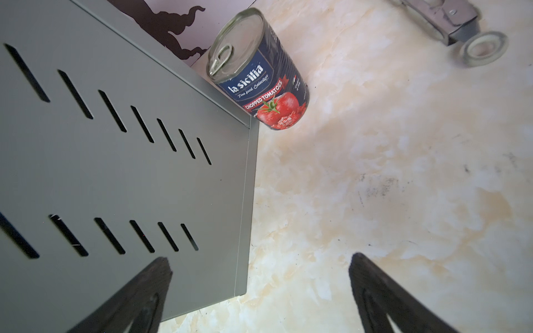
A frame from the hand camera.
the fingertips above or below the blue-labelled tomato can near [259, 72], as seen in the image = below
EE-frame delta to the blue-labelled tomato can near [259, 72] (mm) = 3 right, 76 up and 123 forward
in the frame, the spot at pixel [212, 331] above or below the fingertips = below
